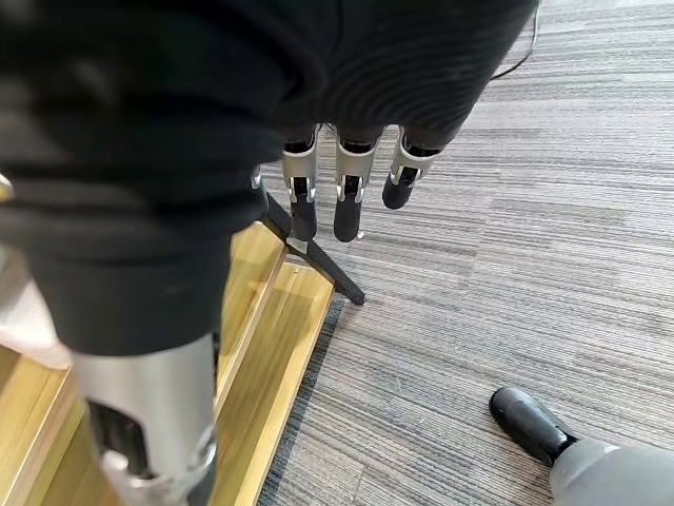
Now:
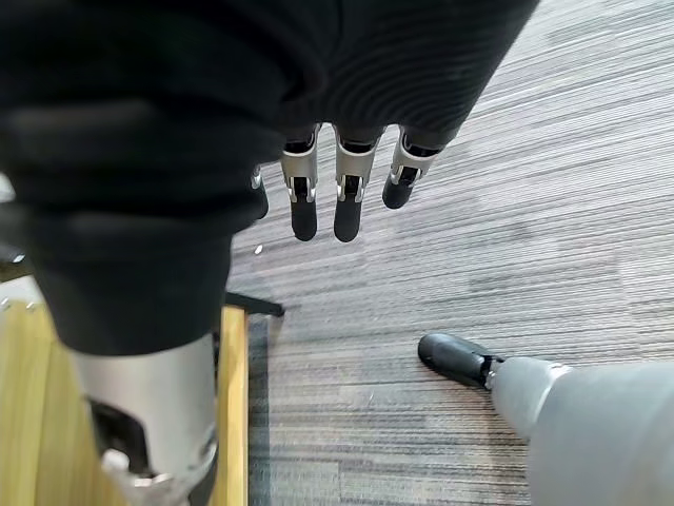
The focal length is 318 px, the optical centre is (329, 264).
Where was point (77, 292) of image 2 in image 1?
on the gripper
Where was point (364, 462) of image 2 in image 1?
[391, 478]
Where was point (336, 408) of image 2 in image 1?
[381, 414]
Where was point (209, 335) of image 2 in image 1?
on the gripper
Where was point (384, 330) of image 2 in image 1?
[461, 363]
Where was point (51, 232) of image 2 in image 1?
on the gripper
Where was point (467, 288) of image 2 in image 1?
[570, 358]
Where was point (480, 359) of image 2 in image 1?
[562, 437]
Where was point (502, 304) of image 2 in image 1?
[605, 390]
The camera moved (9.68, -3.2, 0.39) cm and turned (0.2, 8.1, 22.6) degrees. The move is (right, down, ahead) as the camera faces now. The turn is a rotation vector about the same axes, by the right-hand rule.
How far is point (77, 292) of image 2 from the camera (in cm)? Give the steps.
In image 1: it moves with the camera, so can't triangulate
Estimated depth ≈ 4.6 cm
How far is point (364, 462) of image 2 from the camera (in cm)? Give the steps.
In image 1: (391, 478)
Lens distortion: small
Without the rotation = (391, 478) rotated by (-0.2, -8.1, -22.6) degrees = (421, 442)
Parallax in x = 421 - 364 = 57 px
Pixels from centre = 421 - 329 = 92 px
Depth = (focal length * move right - pixels from centre * move ahead) / parallax = (318 * 9.68 - 92 * 0.39) / 57 = (3078.24 - 35.88) / 57 = 3042.36 / 57 = 53.4 cm
